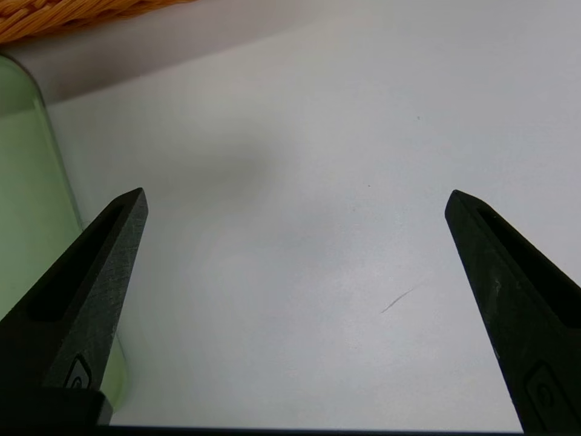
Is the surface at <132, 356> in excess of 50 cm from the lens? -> No.
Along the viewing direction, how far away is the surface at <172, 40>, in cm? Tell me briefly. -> Looks like 27.2 cm.
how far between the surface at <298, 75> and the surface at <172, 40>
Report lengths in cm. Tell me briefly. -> About 9.3 cm apart.
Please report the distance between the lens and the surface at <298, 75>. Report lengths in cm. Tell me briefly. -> Close to 28.0 cm.
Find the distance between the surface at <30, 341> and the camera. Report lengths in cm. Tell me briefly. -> 6.3 cm.
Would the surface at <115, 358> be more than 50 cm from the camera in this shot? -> No.
